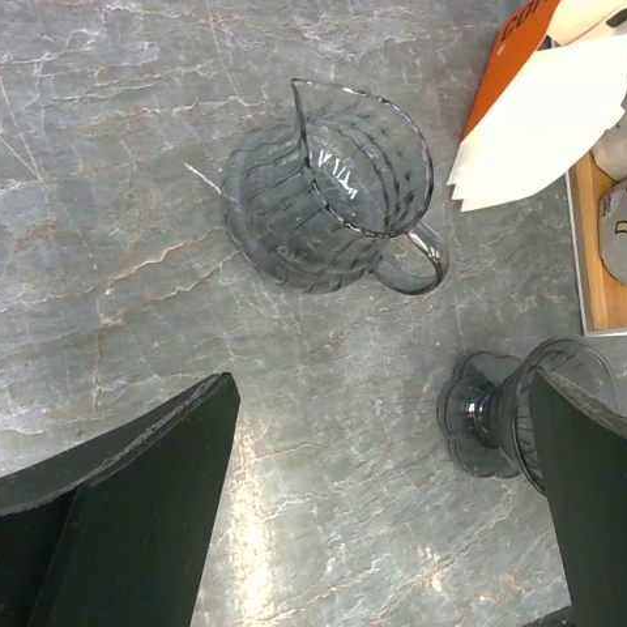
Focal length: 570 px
Suppose a robot must pull the orange box near (512,39), not push it, so it lines up with the image centre. Which side of the orange box near (512,39) should the gripper hold, right or left? Answer: Left.
Would lifting the filter packet near (546,116) straight up in the picture leave it on the right side of the image? Answer: Yes.
If the photo were rotated a quarter turn counterclockwise, would the filter packet near (546,116) end up nearer the bottom or top? Answer: Top.
